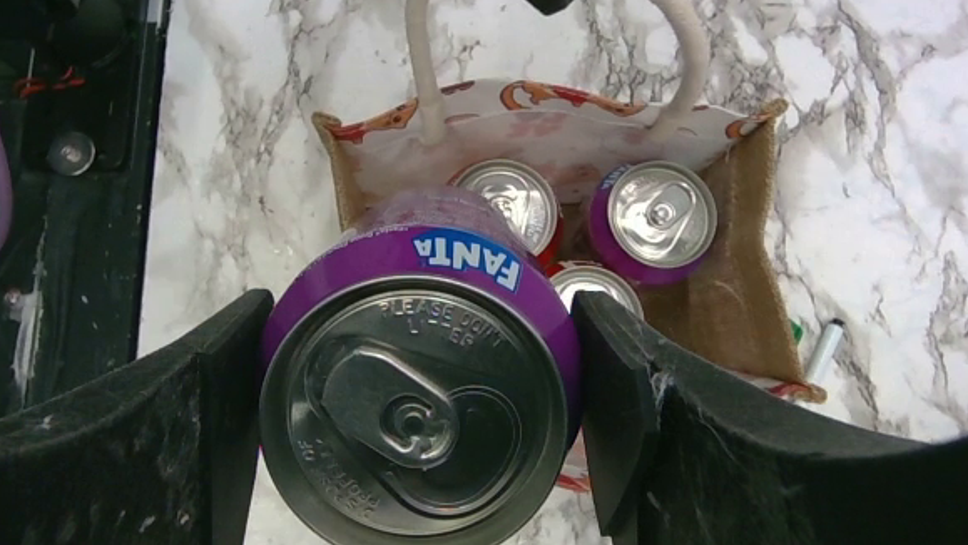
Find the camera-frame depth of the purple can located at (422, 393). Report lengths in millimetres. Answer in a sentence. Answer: The depth of the purple can located at (422, 393) is 113 millimeters.
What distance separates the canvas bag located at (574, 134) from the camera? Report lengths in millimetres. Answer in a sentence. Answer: The camera sees the canvas bag located at (574, 134) at a depth of 329 millimeters.
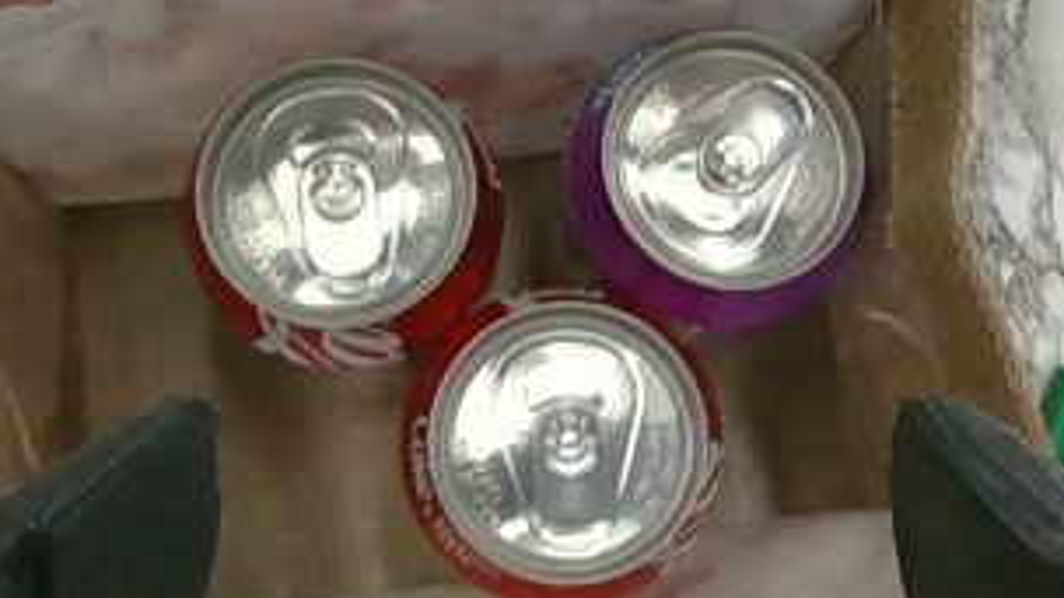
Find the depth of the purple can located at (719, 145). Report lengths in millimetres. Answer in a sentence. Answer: The depth of the purple can located at (719, 145) is 280 millimeters.
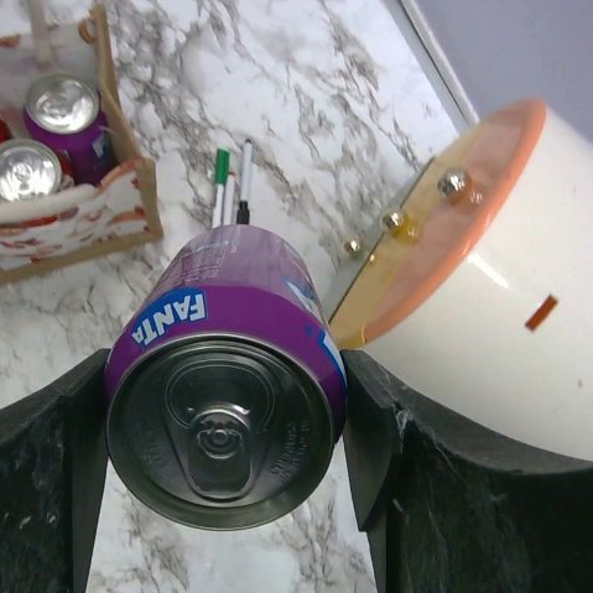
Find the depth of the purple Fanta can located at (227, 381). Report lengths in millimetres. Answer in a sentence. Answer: The depth of the purple Fanta can located at (227, 381) is 110 millimeters.
